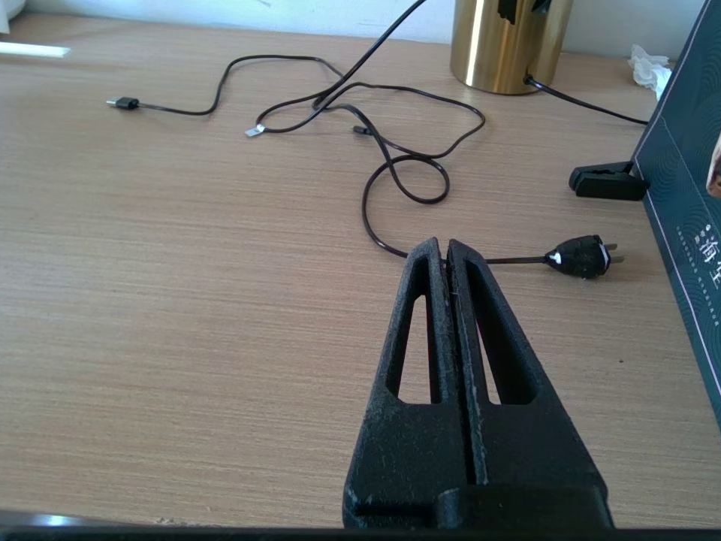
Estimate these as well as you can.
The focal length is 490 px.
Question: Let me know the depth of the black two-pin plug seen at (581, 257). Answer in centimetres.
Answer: 32.6

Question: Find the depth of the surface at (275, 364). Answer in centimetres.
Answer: 30.9

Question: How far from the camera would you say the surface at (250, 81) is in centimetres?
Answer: 53.3

